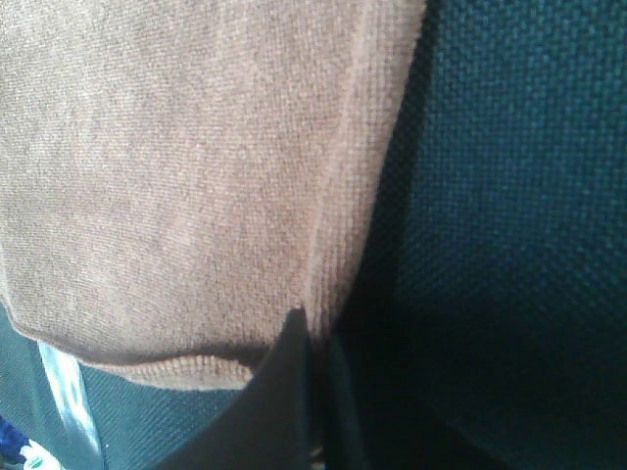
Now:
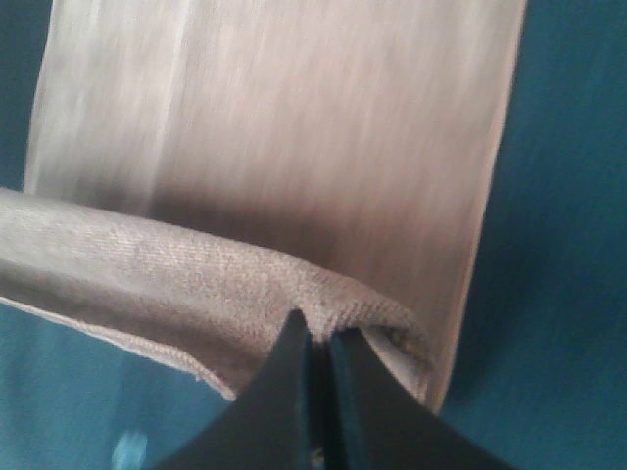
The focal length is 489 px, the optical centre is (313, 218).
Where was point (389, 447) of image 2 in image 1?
on the gripper
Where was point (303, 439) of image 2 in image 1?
on the gripper
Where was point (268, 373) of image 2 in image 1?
on the gripper
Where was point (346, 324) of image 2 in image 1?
on the gripper
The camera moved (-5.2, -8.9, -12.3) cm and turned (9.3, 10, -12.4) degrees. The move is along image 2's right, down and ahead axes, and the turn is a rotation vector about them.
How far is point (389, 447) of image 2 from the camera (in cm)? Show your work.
Same point in image 1: it moves with the camera, so can't triangulate
Estimated depth ≈ 6.4 cm
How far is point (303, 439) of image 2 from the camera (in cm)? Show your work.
Same point in image 1: it moves with the camera, so can't triangulate
Estimated depth ≈ 6.7 cm
